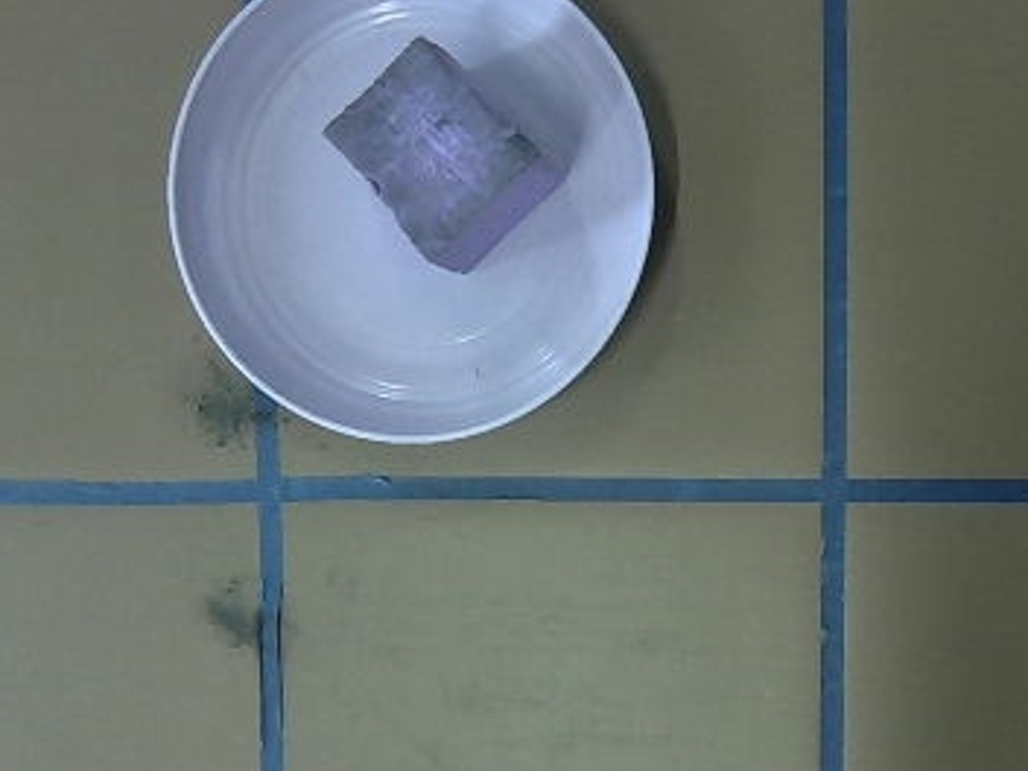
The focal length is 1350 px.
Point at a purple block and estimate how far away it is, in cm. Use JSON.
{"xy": [459, 176], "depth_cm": 49.8}
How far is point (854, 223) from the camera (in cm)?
54.7
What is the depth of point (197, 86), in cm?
53.9
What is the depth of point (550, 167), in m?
0.52
